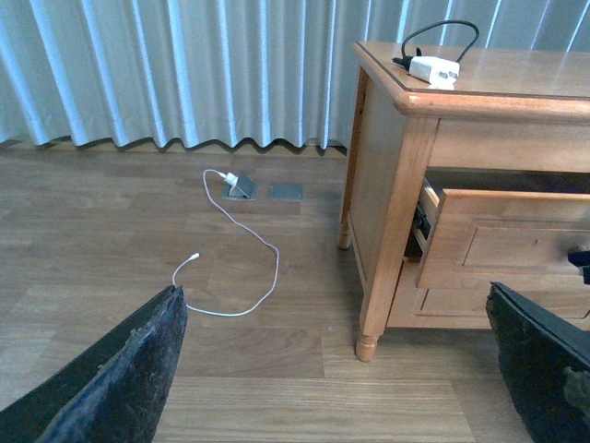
To line the gripper up with the nightstand seen at (387, 185), it needs to move 12 centimetres right.
The nightstand seen at (387, 185) lies ahead of the gripper tips, along the gripper axis, by 39 centimetres.
Ignoring sideways offset, the charger seen at (431, 69) is ahead of the fingertips along the approach axis by 38 centimetres.
